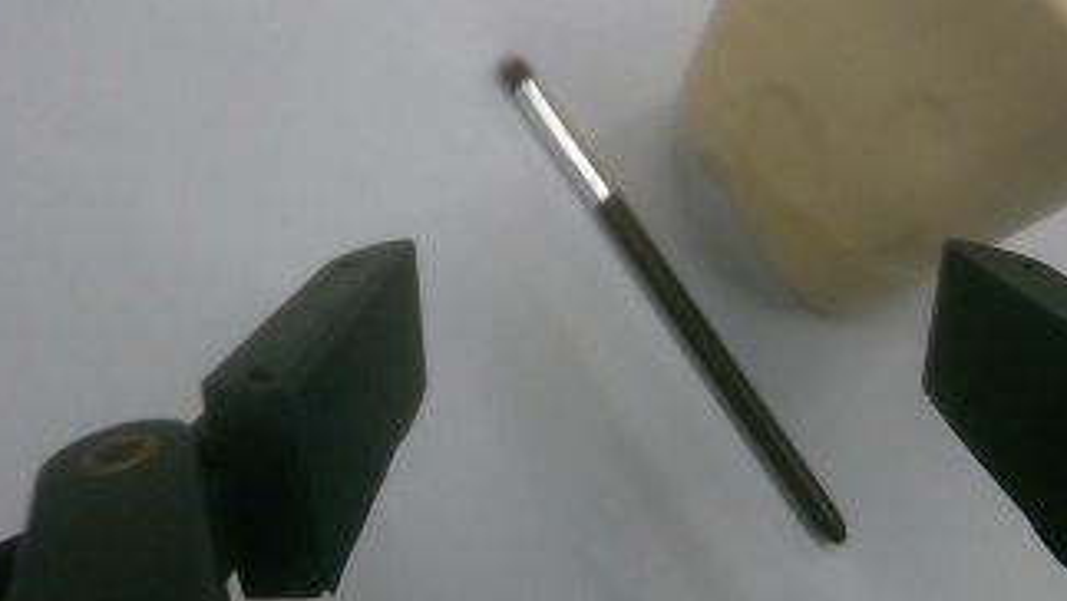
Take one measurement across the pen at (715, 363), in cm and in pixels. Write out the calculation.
True span ≈ 15.7 cm
Endpoints: (507, 60), (838, 542)
Span in pixels = √((838 − 507)² + (542 − 60)²) = 585 px
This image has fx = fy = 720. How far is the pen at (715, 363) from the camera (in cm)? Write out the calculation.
Depth = focal length × true span / span in pixels = 720 × 15.7 / 585 = 19.3 cm
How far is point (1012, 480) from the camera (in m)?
0.077
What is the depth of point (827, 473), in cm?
18.4
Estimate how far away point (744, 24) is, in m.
0.160
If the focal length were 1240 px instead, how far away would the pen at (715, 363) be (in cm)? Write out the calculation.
Depth = focal length × true span / span in pixels = 1240 × 15.7 / 585 = 33.3 cm
